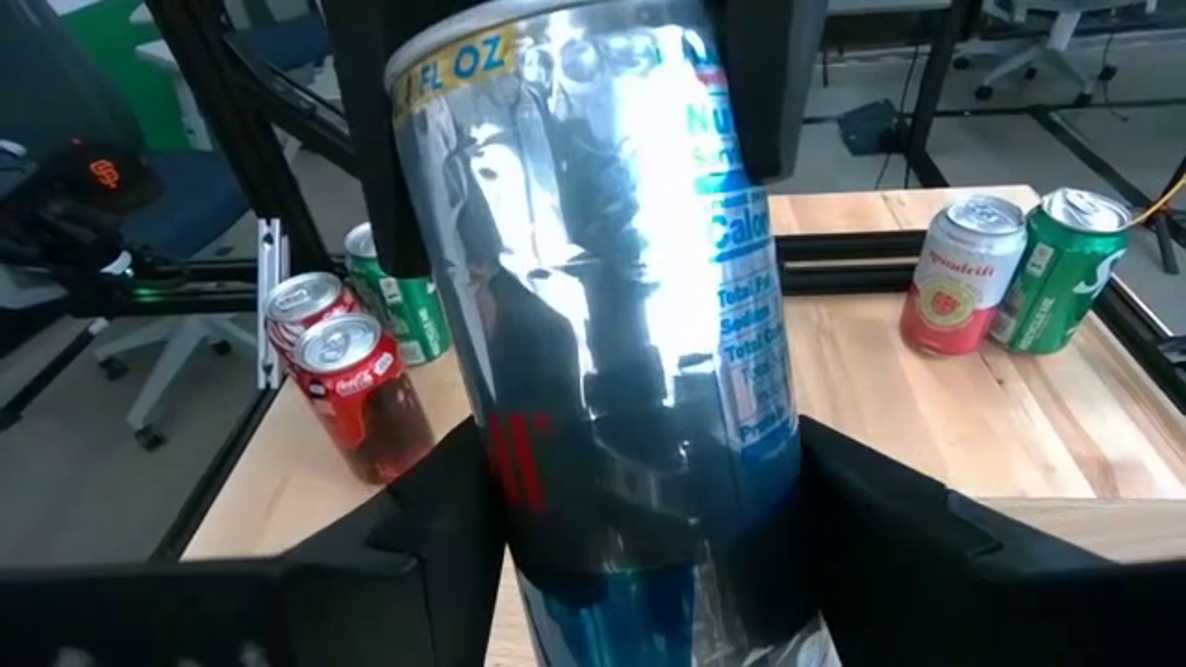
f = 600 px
length of the green can at (1077, 223) ... 13 cm.
the blue-and-silver can at (595, 215) z-depth ... 7 cm.
measured depth of the red can at (310, 297) ... 43 cm.
